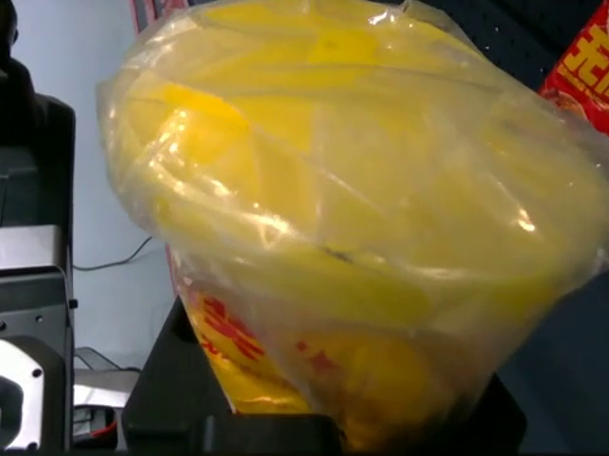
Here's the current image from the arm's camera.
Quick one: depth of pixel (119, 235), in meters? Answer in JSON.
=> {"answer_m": 1.203}
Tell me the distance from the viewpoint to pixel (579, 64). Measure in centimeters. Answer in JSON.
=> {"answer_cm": 24.8}
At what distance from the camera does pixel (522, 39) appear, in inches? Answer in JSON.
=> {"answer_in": 16.8}
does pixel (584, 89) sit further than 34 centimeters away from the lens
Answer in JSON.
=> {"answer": false}
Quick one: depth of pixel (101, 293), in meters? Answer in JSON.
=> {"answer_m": 1.112}
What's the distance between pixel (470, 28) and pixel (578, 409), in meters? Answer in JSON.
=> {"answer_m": 0.390}
